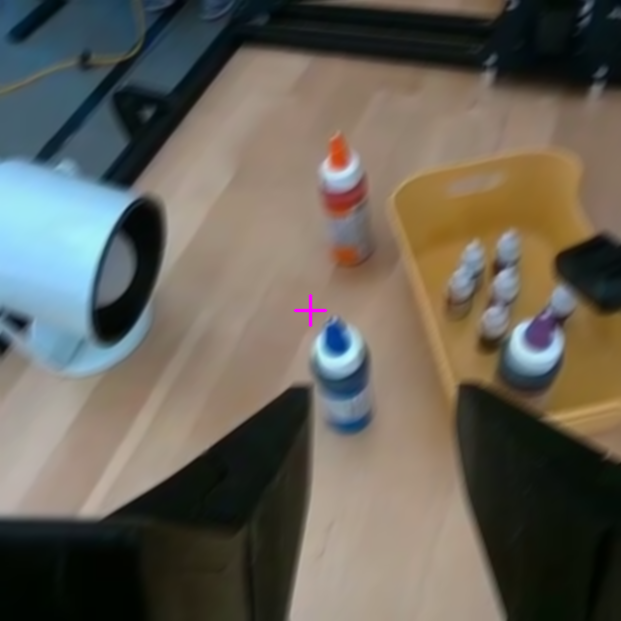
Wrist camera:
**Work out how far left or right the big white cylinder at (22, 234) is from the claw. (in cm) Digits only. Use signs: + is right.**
-19.2

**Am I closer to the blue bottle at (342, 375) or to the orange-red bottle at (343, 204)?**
blue bottle

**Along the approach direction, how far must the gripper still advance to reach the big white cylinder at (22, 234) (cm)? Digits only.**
23.6

